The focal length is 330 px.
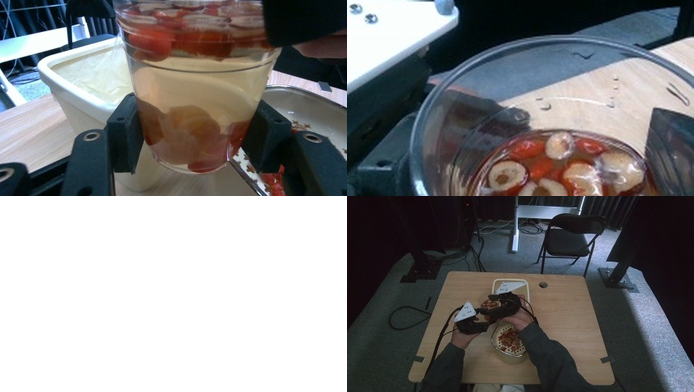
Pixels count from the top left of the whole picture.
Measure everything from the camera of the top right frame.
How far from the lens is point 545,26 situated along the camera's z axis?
135.7 centimetres

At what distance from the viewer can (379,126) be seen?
0.126m

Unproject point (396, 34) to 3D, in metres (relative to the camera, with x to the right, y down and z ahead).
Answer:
(-0.040, -0.021, 0.107)

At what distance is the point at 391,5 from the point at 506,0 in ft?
3.798

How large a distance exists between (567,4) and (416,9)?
1284mm

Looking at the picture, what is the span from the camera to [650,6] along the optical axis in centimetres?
150.0

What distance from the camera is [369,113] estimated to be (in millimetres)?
113

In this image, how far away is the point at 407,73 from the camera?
0.124 meters

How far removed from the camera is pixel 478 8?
47.24 inches

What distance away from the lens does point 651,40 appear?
156.9 centimetres

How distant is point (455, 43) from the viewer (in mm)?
1242

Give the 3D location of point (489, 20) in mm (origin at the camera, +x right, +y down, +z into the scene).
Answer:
(-117, -288, 1247)

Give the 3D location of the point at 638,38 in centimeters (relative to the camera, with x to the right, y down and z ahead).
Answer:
(55.2, -27.7, 158.0)

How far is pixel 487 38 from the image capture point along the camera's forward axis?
1.284 meters
